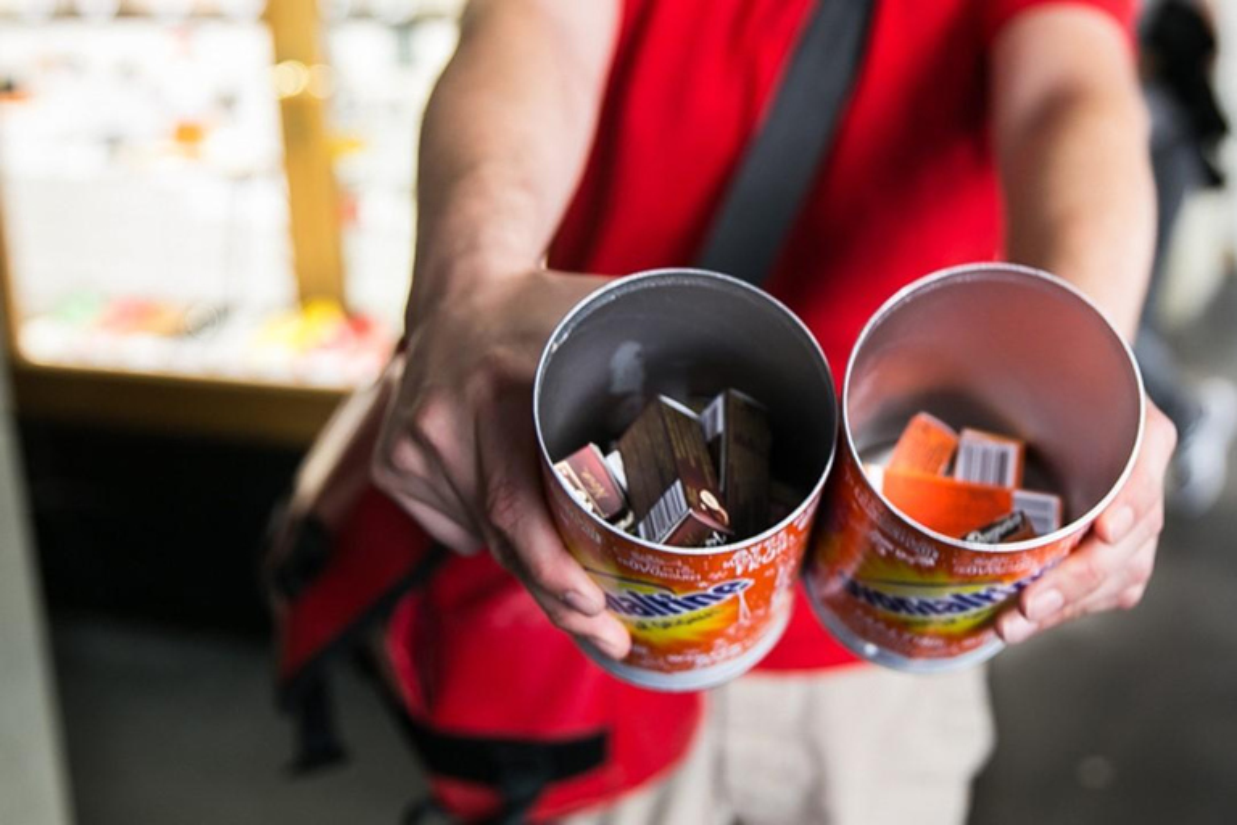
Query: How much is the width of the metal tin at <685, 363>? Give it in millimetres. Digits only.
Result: 97
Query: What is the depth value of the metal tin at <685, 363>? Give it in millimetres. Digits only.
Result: 592
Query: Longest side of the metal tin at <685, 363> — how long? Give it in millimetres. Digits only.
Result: 140
